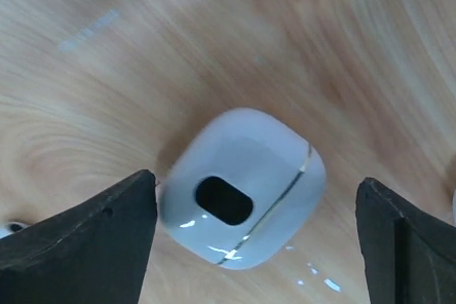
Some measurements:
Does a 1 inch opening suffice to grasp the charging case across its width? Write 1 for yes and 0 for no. 0
